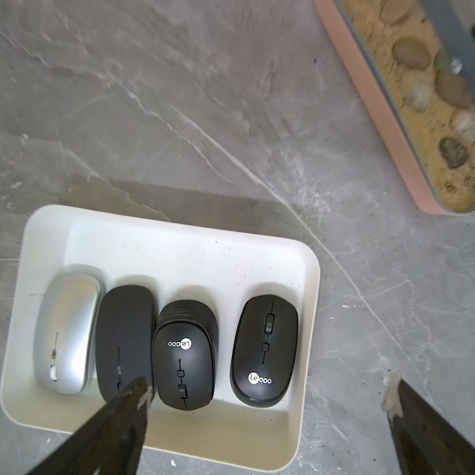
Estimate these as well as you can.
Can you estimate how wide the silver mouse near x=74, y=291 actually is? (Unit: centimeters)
5 cm
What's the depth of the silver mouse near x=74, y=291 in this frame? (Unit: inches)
10 in
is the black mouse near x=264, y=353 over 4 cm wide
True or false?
true
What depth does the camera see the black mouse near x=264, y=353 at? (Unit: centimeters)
24 cm
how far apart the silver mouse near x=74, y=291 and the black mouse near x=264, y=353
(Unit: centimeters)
19 cm
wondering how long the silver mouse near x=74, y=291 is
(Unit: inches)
5 in
